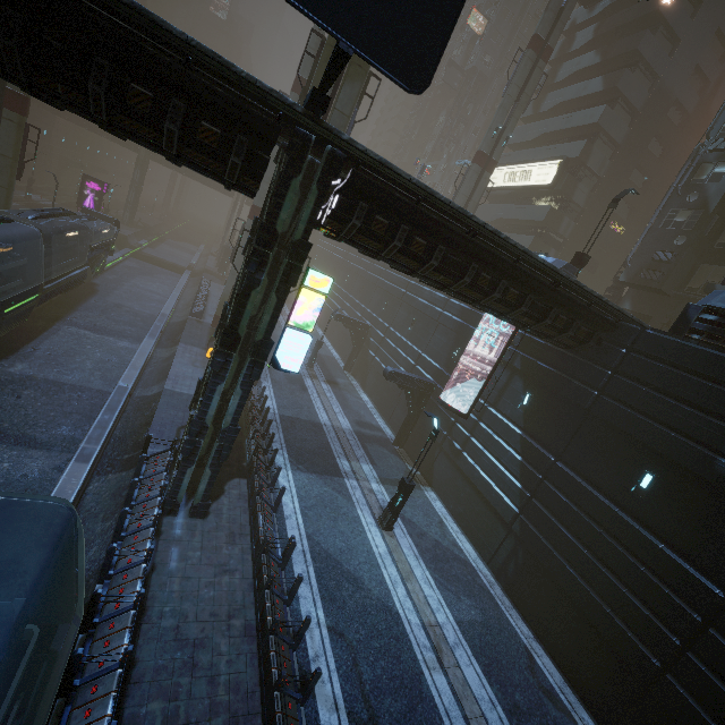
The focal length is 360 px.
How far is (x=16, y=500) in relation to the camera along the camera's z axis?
17.1 ft

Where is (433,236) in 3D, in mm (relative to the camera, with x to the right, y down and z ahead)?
(2054, -3664, 10516)

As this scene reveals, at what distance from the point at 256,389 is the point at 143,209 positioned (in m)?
71.7

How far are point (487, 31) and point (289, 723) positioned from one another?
247ft

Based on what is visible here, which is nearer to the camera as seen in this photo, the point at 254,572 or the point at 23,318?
the point at 254,572

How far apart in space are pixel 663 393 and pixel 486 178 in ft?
85.3

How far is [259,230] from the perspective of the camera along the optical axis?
9336 millimetres

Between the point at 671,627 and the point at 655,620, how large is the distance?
1.27 ft

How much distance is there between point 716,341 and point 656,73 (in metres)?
35.4

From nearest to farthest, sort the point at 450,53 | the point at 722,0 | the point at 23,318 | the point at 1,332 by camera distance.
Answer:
the point at 1,332
the point at 23,318
the point at 722,0
the point at 450,53

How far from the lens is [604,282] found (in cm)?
4003

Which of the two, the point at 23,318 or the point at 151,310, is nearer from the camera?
the point at 23,318

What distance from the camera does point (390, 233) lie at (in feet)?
33.0

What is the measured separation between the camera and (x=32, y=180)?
41906 mm

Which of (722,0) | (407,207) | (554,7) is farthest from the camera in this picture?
(722,0)

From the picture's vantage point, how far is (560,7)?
93.0 ft

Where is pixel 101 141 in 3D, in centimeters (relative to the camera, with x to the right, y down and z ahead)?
(-5177, -4391, 7188)

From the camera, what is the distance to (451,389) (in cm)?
2153

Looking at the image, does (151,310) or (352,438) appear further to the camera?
(151,310)

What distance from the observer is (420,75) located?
6.61m

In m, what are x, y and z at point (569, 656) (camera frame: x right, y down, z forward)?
(7.25, 10.31, 12.72)

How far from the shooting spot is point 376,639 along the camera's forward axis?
431 inches

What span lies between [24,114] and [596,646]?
125 ft
